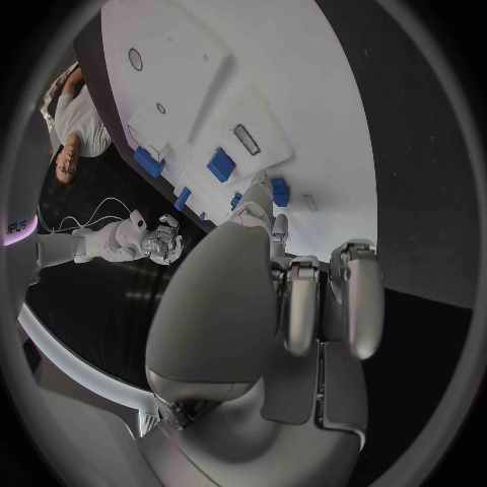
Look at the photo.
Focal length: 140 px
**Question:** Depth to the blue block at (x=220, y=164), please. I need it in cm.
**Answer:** 12.3

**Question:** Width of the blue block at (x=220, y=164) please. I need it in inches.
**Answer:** 0.9

